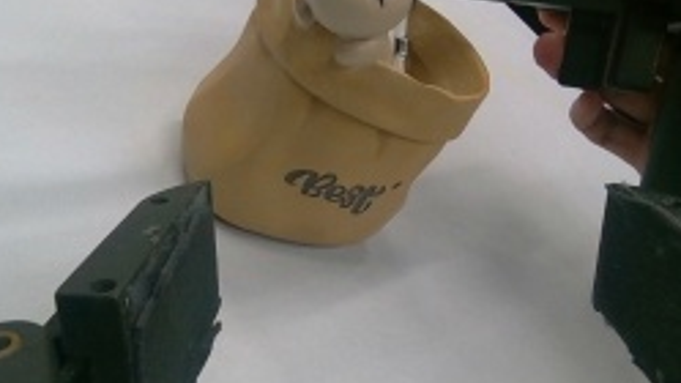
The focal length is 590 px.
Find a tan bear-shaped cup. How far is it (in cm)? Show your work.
Position in the image: (315, 124)
Endpoints: (243, 29), (438, 151)
Span in the image = sqrt((438 - 243)^2 + (151 - 29)^2) = 230 px
Physical span: about 7.2 cm
Depth = focal length * physical span / span in the image = 590 * 7.2 / 230 = 18.5 cm
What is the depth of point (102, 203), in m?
0.18
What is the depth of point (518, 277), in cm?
27.3
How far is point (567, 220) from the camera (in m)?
0.34
